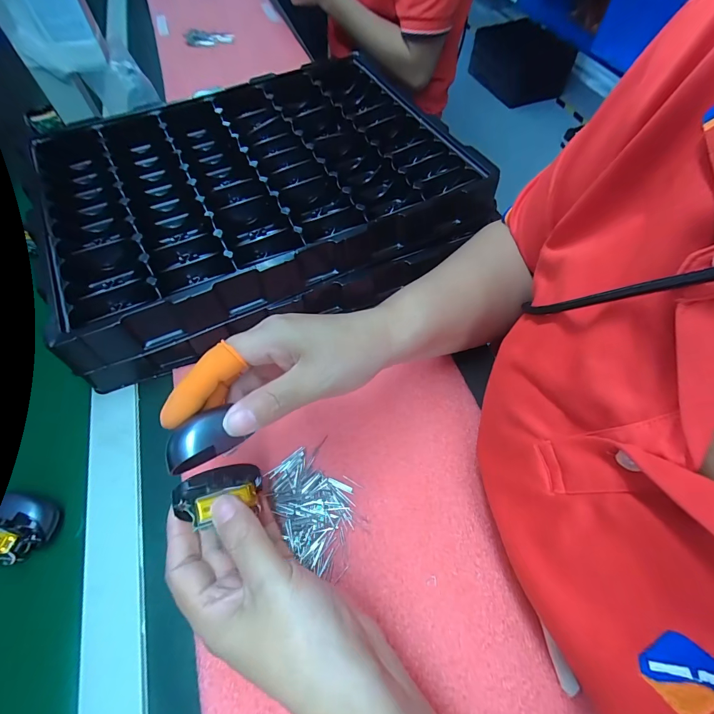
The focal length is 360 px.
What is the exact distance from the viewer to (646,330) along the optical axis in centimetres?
16.4

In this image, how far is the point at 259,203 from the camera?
391 millimetres

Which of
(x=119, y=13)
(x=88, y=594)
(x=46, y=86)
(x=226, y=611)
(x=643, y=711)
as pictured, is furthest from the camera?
(x=119, y=13)

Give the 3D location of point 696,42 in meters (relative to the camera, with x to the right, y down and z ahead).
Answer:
(0.145, -0.134, 0.156)

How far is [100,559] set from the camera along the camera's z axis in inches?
11.03

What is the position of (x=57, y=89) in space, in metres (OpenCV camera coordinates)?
(-0.357, -0.319, 0.433)

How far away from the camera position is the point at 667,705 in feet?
0.46

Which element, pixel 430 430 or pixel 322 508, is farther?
pixel 430 430

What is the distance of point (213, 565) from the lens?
21.9cm

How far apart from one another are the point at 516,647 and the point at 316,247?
34.7 centimetres

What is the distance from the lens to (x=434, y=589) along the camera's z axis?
0.861ft

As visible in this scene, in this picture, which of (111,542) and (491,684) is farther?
(111,542)

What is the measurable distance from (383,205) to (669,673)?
41.6 centimetres

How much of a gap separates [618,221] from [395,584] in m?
0.27

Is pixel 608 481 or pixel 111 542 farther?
pixel 111 542

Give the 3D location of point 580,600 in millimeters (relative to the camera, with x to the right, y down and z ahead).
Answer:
(112, 122, 182)

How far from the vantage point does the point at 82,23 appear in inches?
15.29

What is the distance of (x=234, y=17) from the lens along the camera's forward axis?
0.87 m

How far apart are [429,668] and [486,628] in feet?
0.15

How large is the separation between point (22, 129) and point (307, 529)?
30.33 inches

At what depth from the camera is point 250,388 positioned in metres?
0.25

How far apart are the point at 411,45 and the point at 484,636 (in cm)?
93.6

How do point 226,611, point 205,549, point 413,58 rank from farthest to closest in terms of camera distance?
point 413,58
point 205,549
point 226,611
